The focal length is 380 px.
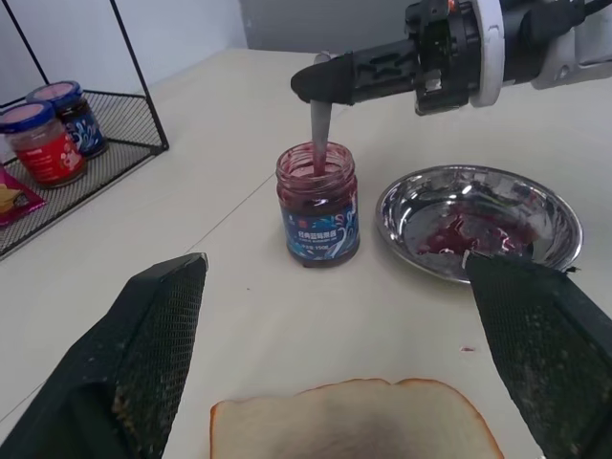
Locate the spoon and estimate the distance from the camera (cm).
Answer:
(319, 128), 24.3 cm

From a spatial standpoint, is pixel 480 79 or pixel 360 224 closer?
pixel 480 79

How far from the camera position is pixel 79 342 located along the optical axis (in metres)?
0.061

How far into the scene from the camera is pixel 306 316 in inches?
9.85

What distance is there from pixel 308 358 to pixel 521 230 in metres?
0.185

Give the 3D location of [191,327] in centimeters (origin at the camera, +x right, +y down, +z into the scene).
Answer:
(-2.7, 2.2, 8.9)

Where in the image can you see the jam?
(317,162)

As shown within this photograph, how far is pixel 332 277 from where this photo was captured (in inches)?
10.73

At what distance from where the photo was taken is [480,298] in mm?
89

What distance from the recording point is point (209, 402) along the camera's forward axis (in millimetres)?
211

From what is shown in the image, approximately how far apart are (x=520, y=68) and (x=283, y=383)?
214 millimetres

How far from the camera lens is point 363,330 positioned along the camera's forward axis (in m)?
0.236

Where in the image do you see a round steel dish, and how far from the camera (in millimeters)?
(479, 221), 294 millimeters

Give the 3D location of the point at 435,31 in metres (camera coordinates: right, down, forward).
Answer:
(0.067, -0.104, 0.192)

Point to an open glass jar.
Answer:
(317,204)

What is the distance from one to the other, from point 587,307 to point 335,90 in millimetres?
186

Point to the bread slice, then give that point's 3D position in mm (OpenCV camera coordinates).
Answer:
[357,420], at (26, 92, 187)

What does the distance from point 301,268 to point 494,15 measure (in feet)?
0.630

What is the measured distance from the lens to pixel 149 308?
0.220 ft

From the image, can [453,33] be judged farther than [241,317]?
No

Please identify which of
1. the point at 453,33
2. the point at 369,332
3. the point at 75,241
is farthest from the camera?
the point at 75,241

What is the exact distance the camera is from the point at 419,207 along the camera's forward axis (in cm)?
31.1
